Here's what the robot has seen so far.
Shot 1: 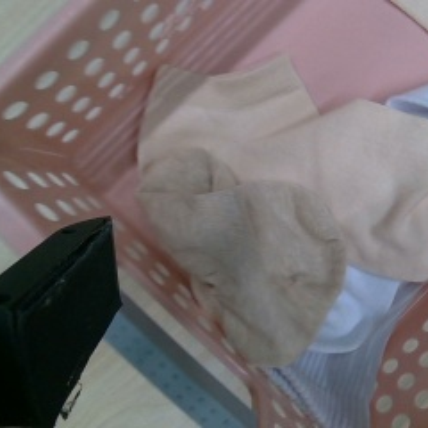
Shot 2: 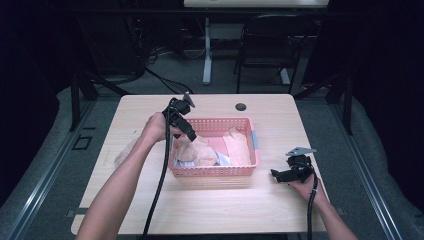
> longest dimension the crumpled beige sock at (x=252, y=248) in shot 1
roughly 10.9 centimeters
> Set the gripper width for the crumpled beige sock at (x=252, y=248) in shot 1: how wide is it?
roughly 7.5 centimeters
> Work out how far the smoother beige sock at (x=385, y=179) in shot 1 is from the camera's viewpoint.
roughly 19.3 centimeters
